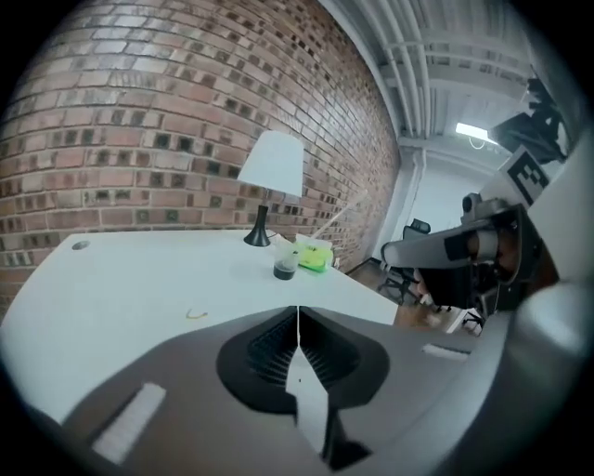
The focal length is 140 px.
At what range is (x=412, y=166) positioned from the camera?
232.7 centimetres

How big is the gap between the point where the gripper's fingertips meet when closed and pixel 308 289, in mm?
204

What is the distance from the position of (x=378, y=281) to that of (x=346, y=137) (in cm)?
214.2

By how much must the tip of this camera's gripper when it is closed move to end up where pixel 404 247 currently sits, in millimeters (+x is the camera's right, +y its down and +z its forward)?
(84, -44, -8)

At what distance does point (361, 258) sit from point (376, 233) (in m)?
0.66

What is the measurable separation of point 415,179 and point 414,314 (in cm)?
242.6

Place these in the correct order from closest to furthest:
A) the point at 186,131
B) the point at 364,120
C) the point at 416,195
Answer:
the point at 186,131
the point at 364,120
the point at 416,195

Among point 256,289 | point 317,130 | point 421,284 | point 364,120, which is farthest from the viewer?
point 364,120

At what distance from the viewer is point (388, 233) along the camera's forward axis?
8.888 ft

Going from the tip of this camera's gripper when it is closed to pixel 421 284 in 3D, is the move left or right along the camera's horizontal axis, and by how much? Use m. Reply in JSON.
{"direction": "right", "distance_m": 0.125}

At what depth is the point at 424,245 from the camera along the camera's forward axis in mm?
89

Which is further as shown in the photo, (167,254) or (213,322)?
(167,254)

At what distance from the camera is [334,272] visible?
408mm

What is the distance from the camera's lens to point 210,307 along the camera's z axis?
18.8 centimetres

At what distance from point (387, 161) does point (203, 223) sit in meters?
2.36

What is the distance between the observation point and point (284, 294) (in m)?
0.27

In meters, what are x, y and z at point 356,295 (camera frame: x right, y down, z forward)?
(0.150, 0.145, 0.319)

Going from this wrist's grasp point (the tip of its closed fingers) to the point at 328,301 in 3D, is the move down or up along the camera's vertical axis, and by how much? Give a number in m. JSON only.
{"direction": "down", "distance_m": 0.083}

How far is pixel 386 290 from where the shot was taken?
186.7cm

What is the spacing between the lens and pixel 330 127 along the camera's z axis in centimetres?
71.9

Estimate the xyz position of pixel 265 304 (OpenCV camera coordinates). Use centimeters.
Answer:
(-5.5, 11.9, 23.1)

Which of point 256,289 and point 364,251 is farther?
point 364,251

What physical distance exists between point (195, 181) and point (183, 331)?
0.45 meters

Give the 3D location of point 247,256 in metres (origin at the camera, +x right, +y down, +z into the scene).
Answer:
(-0.138, 0.053, 0.376)

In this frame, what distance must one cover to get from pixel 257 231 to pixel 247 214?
6.29 inches

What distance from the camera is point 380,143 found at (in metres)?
1.32

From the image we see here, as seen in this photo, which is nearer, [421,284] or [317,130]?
[421,284]
